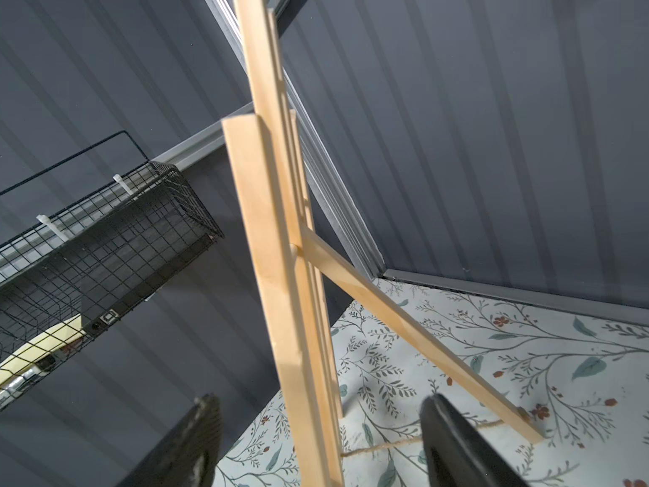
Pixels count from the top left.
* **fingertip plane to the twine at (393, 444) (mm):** 123
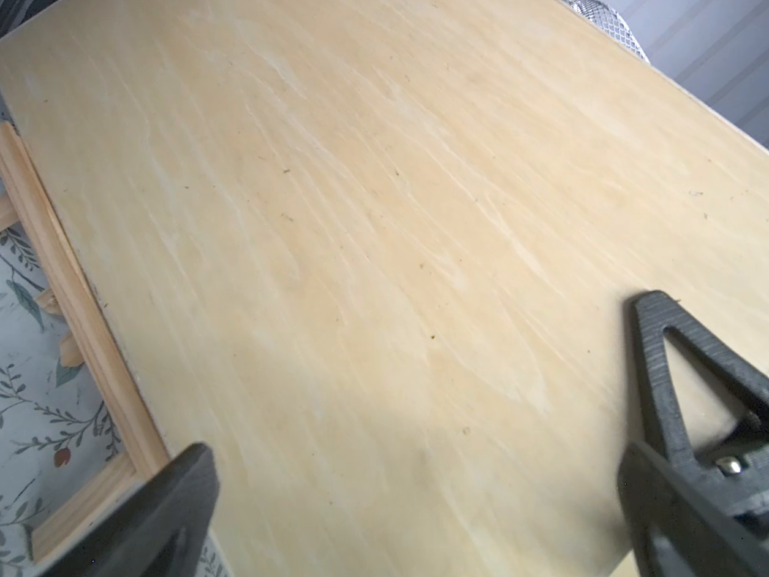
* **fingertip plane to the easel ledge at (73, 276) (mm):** 123
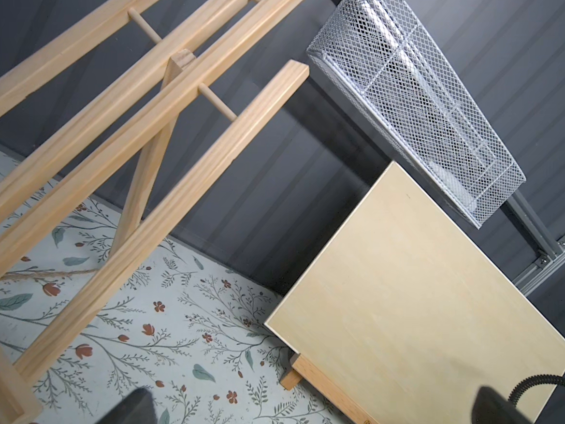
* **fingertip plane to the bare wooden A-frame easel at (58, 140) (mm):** 164
